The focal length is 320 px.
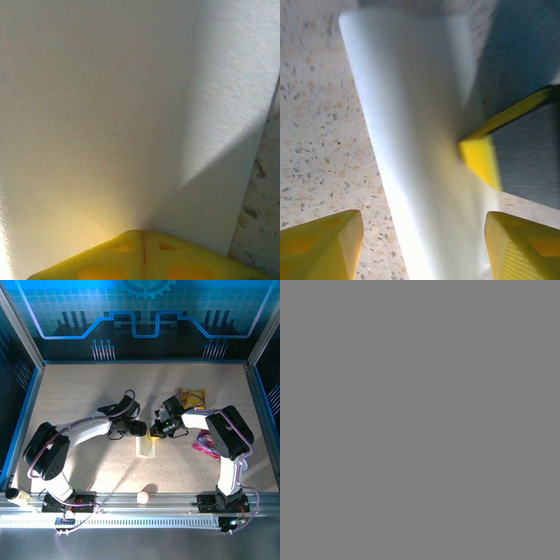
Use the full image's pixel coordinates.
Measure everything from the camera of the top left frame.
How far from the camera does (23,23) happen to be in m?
0.102

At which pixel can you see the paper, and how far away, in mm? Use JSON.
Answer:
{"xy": [117, 77], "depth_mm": 79}

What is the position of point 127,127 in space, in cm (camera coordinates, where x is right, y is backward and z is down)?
(-0.3, -8.3, -0.3)

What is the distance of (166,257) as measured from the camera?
0.243 feet

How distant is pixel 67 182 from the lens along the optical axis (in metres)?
0.114

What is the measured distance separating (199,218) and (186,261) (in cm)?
1.0

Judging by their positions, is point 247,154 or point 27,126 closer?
point 247,154

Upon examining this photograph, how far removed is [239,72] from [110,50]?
0.033 meters

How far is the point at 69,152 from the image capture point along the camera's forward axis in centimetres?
10.6

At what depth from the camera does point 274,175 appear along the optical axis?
6.0 cm

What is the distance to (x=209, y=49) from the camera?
2.37 inches

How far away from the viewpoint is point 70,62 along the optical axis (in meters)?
0.090

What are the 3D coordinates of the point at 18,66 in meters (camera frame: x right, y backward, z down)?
(-0.044, -0.113, -0.027)

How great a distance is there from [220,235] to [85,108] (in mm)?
50

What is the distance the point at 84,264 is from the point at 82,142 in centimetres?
3.9

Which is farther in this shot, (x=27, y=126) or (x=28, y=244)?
(x=28, y=244)

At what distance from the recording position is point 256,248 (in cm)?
6.8
